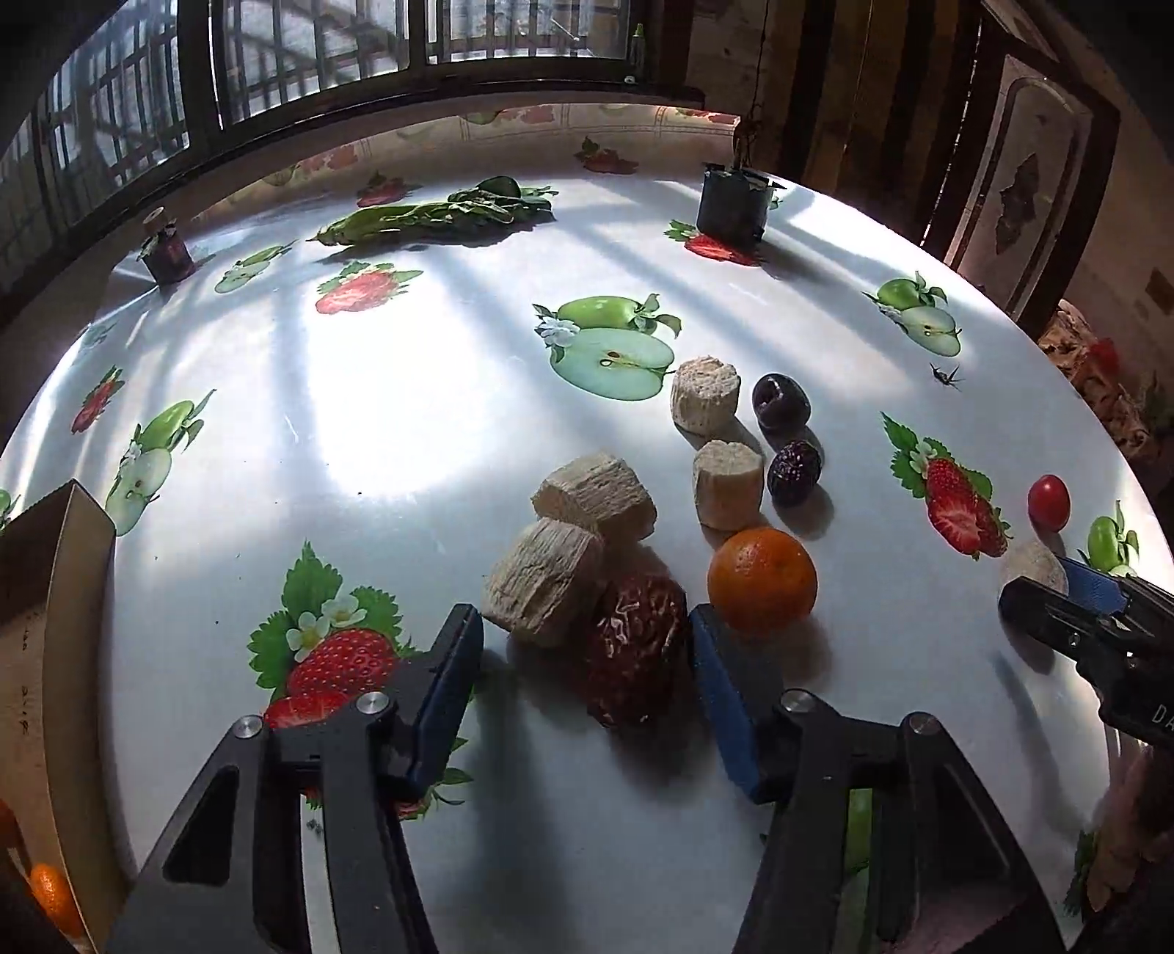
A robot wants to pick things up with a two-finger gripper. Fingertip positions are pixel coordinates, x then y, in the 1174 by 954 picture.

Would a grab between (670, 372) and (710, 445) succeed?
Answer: Yes

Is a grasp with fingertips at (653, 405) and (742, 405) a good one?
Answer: Yes

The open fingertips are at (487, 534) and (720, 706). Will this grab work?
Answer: Yes

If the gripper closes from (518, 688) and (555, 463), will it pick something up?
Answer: Yes

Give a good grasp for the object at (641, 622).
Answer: [[456, 585], [688, 602]]

